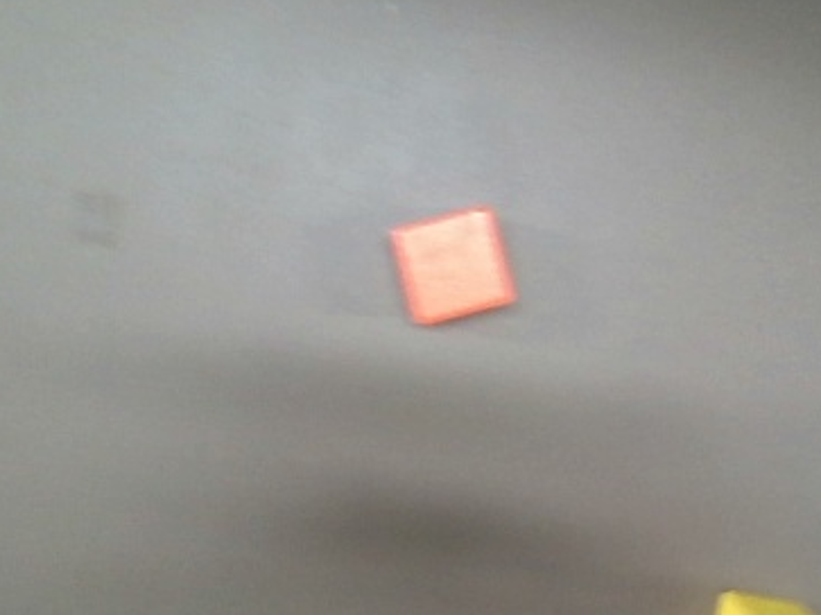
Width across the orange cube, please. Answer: 5.5 centimeters, roughly.
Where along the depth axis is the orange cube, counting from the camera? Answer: I'd say 43.9 centimeters.
